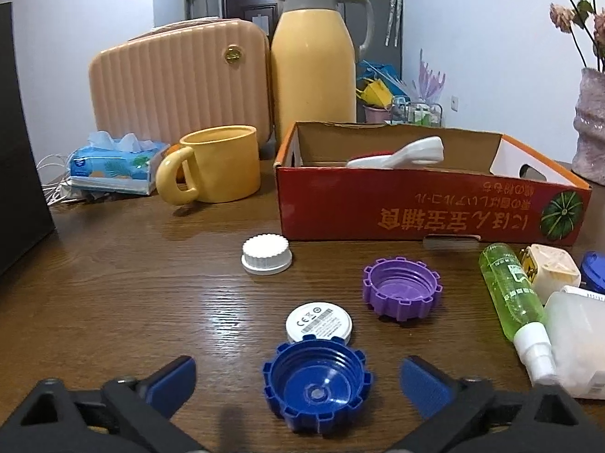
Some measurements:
Input: Range to the cream plug adapter (inches)? Answer in JSON.
Output: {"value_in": 8.2}
Input: Measured side to side, is the purple ribbed cap seen at (402, 286) larger than 1.3 inches? Answer in JSON.
Output: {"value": true}
Input: Of the two, the purple ribbed cap seen at (402, 286) and the red cardboard box, which one is farther back? Answer in JSON.
Output: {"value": "red cardboard box"}
Input: Which is the far one, the small white round disc or the white ribbed cap seen at (266, 253)? Answer in JSON.
Output: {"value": "white ribbed cap"}
Input: Which of these two is further from the camera: the green spray bottle, the dark blue ribbed cap seen at (317, 389)? Answer in JSON.
Output: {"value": "green spray bottle"}
